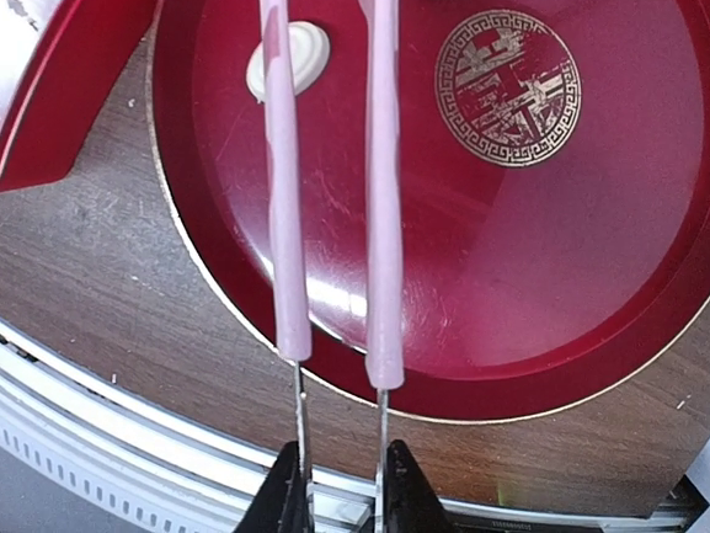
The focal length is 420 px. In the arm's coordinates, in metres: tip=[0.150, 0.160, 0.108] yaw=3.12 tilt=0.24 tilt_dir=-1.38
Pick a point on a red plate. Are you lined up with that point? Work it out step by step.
Red plate: pixel (562, 123)
Where the gripper would land: (354, 315)
Error right in the image ≈ 0.095 m
Error up in the image ≈ 0.087 m
Image right, in the arm's axes = (cos(yaw), sin(yaw)) = (cos(3.12), sin(3.12)) = (-1.000, 0.022)
Image up, in the arm's axes = (-sin(yaw), cos(yaw)) = (-0.022, -1.000)
Move = error right × image right + error up × image up = 0.095 × (-1.000, 0.022) + 0.087 × (-0.022, -1.000) = (-0.097, -0.085) m
New position = tip + move = (0.150, 0.160) + (-0.097, -0.085) = (0.053, 0.075) m
Length of the move = √((-0.097)² + (-0.085)²) = 0.129 m
Lined up (within 0.02 m)? 0.129 ≥ 0.02, so no
